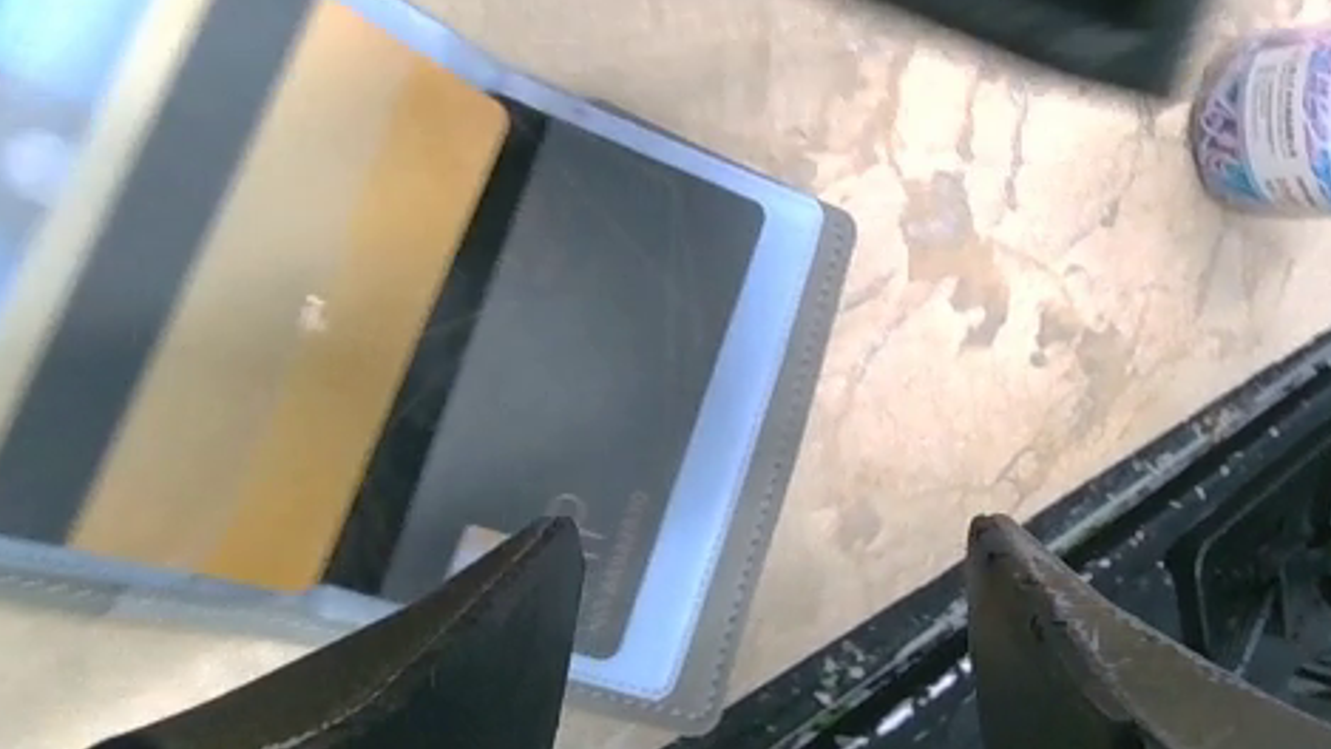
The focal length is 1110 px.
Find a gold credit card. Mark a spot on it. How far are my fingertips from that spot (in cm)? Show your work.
Where the fingertips would meet: pixel (770, 541), depth ≈ 14.8 cm
Gold credit card: pixel (183, 375), depth ≈ 15.6 cm
Forward = object depth - fingertip depth = 15.6 - 14.8 = 0.8 cm
Right of the fingertips ≈ -8.4 cm
Down from the fingertips ≈ -2.2 cm
Total distance = √(forward² + right² + down²) = √(0.8² + (-8.4)² + (-2.2)²) = 8.7 cm
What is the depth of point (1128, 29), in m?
0.064
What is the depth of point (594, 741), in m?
0.218
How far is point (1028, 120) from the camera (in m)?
0.288
